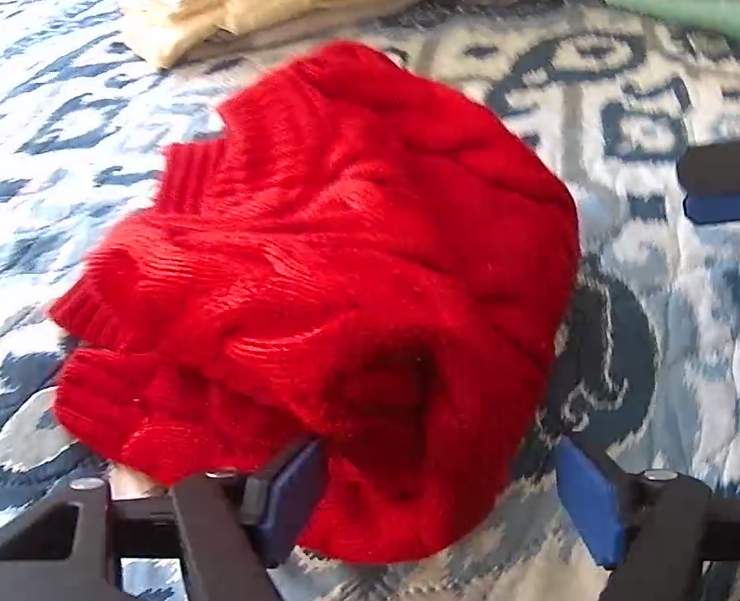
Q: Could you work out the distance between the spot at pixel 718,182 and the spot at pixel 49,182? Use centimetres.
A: 38.3 centimetres
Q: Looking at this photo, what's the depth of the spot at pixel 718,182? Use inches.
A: 6.2 inches
